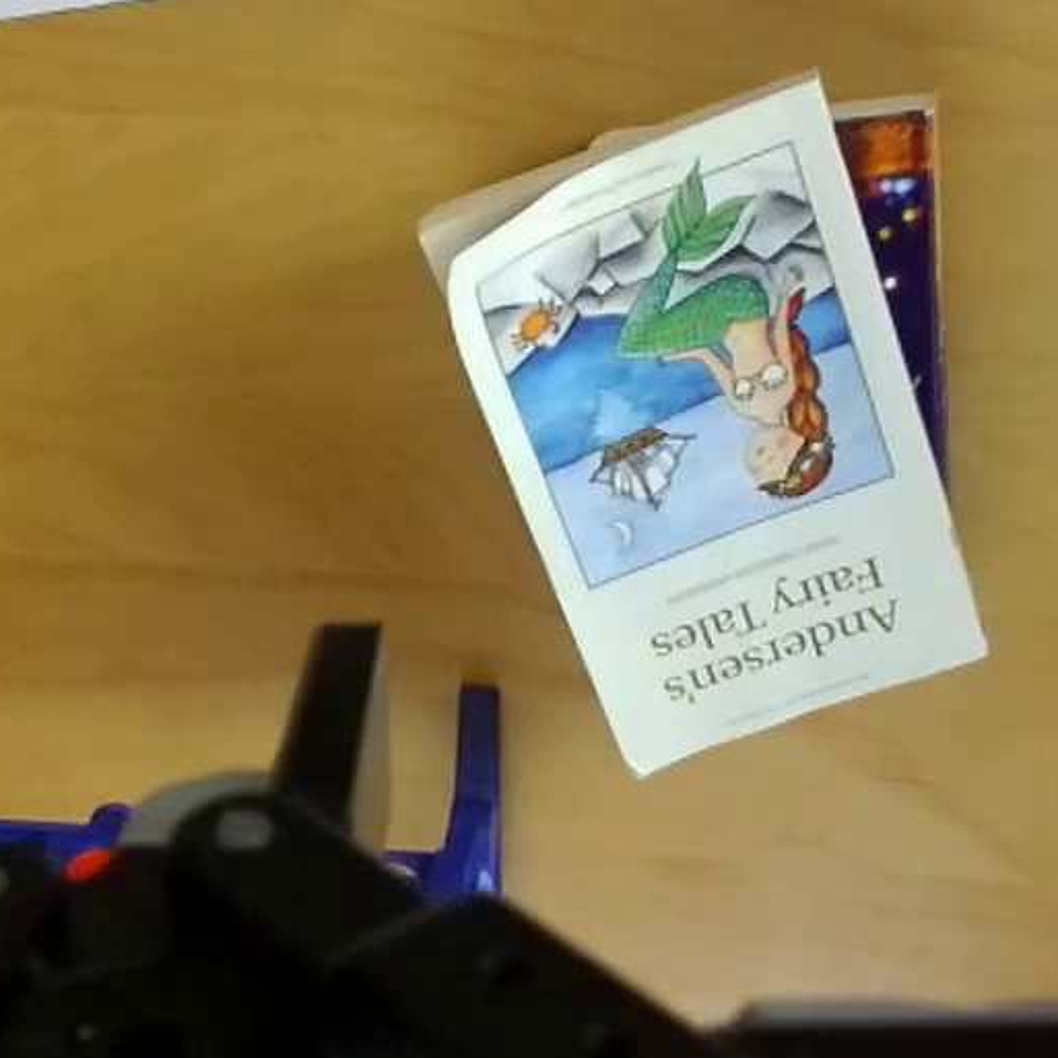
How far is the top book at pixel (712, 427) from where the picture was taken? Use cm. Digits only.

46.6

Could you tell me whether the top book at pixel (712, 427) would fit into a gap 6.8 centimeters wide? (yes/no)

no

